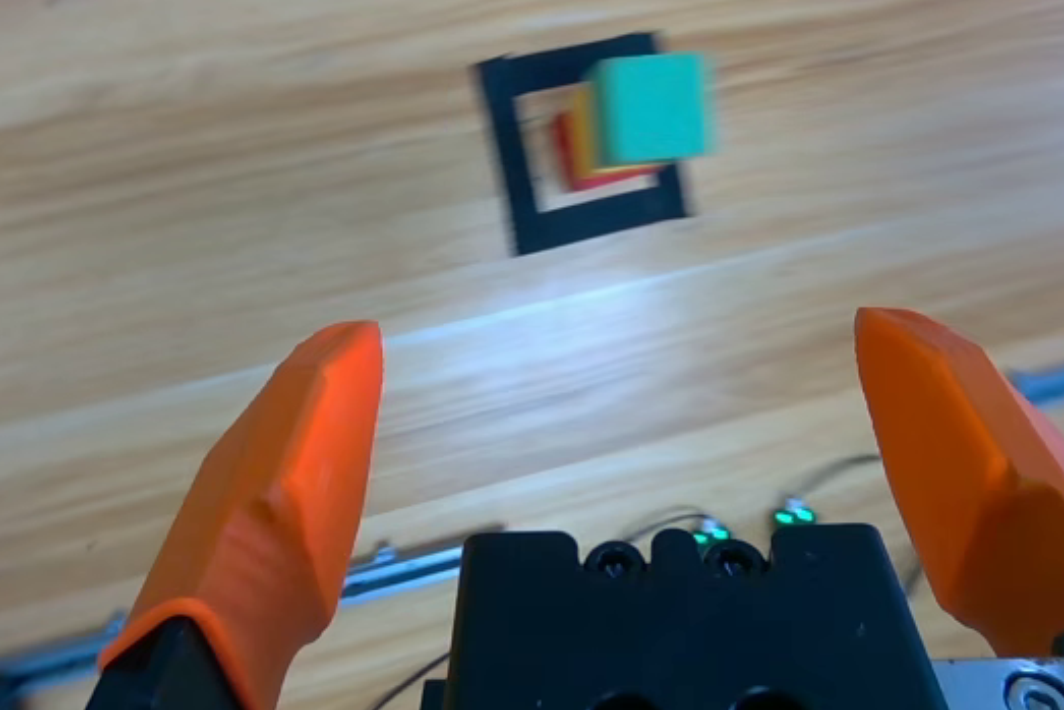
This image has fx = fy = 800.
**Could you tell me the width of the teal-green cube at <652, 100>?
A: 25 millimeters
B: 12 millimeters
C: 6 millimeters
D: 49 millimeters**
D

